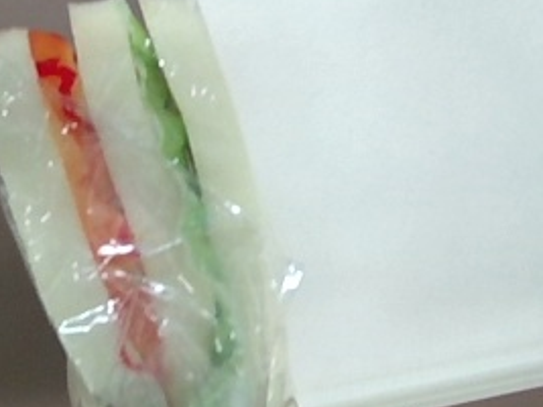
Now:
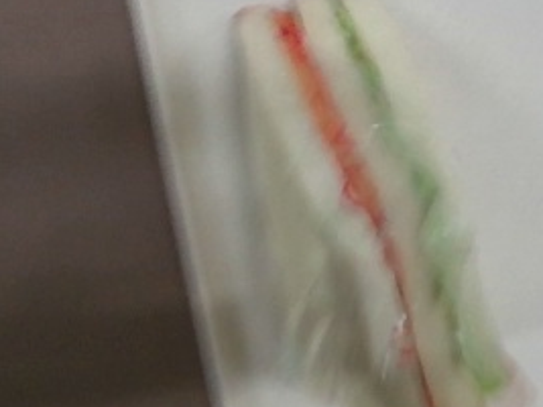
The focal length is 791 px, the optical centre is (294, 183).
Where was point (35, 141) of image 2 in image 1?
hidden
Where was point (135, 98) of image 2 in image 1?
hidden
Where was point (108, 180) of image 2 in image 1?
hidden
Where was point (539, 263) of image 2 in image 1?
[485, 200]
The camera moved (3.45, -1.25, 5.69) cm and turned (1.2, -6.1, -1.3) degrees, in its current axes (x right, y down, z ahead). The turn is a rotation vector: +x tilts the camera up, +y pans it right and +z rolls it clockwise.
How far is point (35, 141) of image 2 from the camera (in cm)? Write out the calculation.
In image 1: hidden, so can't triangulate
Estimated depth ≈ 29.1 cm
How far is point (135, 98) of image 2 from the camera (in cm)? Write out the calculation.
In image 1: hidden, so can't triangulate
Estimated depth ≈ 28.7 cm
